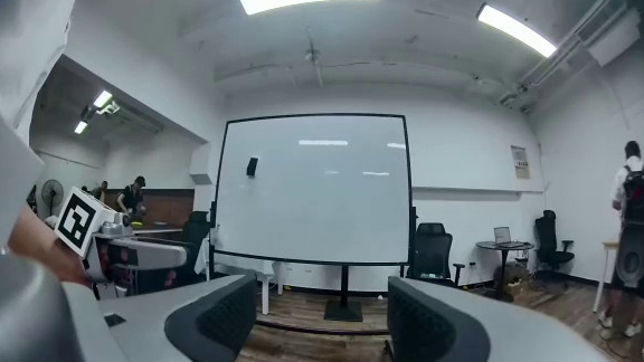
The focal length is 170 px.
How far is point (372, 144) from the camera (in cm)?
97.7
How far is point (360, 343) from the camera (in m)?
1.195
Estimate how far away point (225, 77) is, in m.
2.289
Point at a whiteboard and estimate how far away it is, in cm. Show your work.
Position in the image: (315, 190)
Opposite edges: (311, 262), (315, 115)
Size in the image = √((315 - 311)² + (262 - 115)²) = 147 px
Actual size ≈ 90.6 cm
Depth = focal length · actual size / size in the image = 170 · 90.6 / 147 = 104.8 cm
